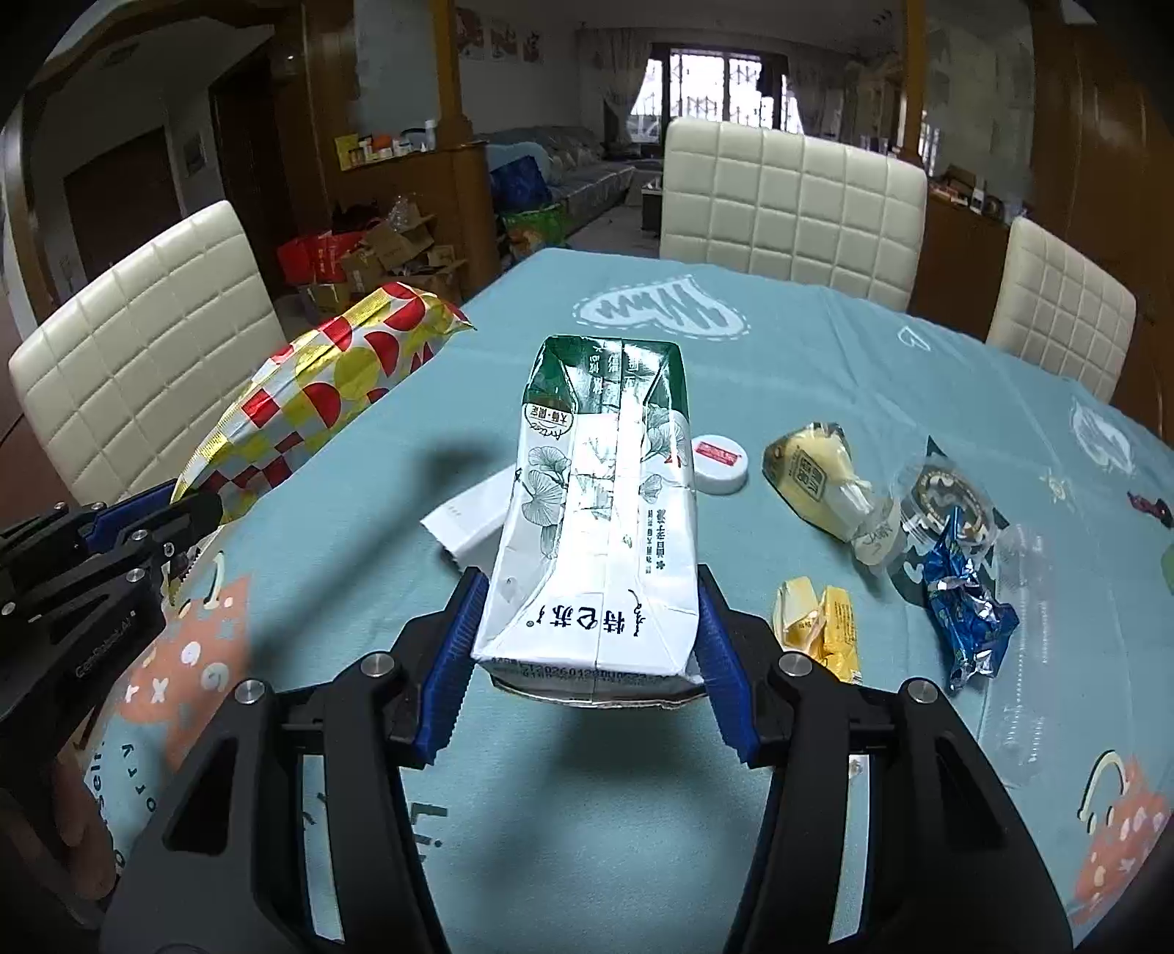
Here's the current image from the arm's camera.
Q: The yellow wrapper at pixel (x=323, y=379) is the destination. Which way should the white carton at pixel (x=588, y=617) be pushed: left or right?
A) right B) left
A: B
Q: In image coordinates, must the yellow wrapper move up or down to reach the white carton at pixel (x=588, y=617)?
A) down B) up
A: A
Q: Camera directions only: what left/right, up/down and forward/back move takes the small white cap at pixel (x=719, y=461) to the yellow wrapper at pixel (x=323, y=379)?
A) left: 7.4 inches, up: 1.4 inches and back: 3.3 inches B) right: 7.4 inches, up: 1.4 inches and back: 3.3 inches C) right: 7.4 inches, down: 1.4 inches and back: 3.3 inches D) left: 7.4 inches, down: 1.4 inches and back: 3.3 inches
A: A
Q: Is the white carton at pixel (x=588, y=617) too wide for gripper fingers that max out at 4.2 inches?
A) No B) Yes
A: A
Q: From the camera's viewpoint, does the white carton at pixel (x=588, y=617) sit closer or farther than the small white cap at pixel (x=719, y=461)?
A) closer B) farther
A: A
